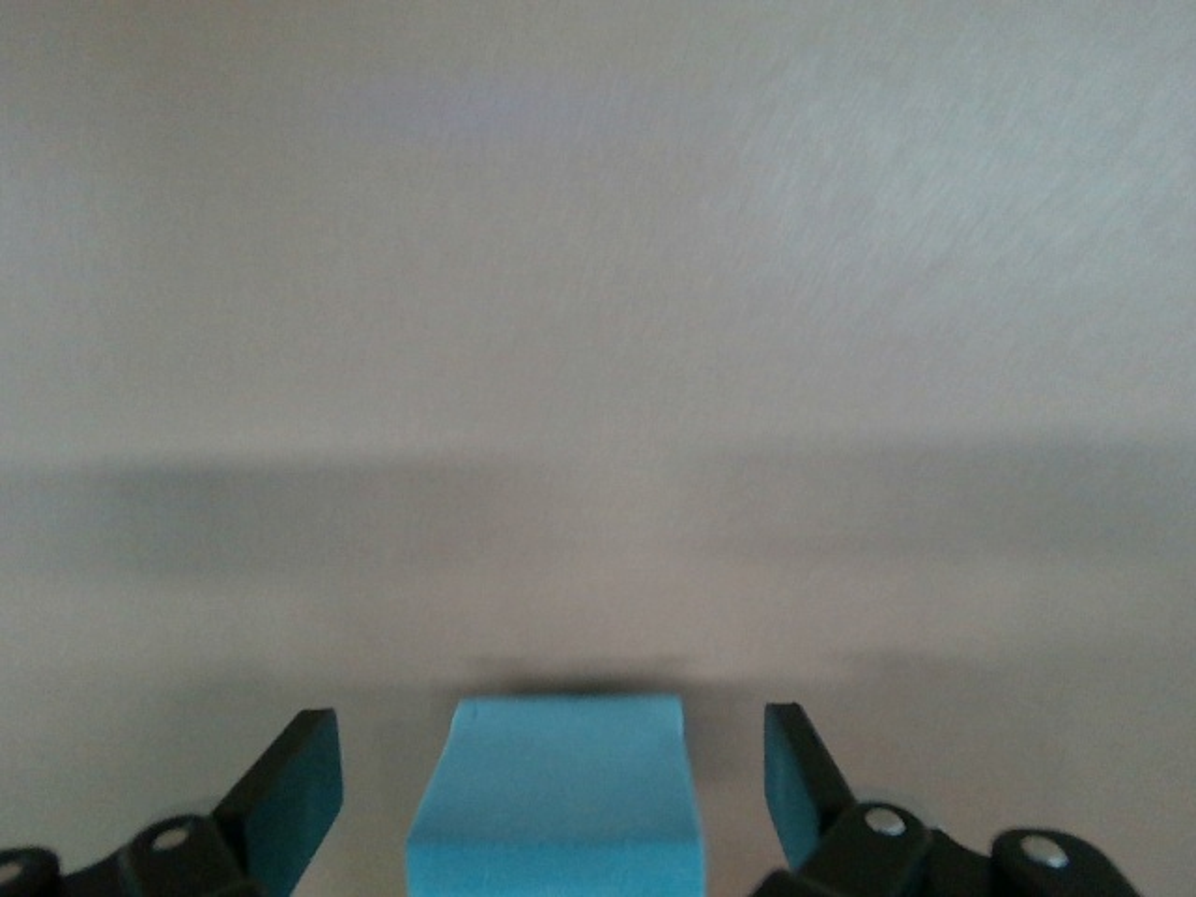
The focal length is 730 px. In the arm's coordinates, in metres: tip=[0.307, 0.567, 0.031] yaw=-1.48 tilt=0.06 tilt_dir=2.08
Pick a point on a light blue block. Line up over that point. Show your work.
Light blue block: at (555, 795)
Where the gripper would land: (569, 650)
Error right in the picture ≈ 0.001 m
Error up in the picture ≈ -0.012 m
Picture right, in the arm's axes = (cos(yaw), sin(yaw)) = (cos(-1.48), sin(-1.48)) = (0.091, -0.996)
Picture up, in the arm's axes = (-sin(yaw), cos(yaw)) = (0.996, 0.091)
Move = error right * picture right + error up * picture up = 0.001 * (0.091, -0.996) + (-0.012) * (0.996, 0.091) = (-0.012, -0.002) m
Target = tip + move = (0.307, 0.567) + (-0.012, -0.002) = (0.295, 0.565) m
Distance to move = sqrt((-0.012)^2 + (-0.002)^2) = 0.012 m
Lined up to begin with (within 0.02 m)? 0.012 < 0.02, so yes
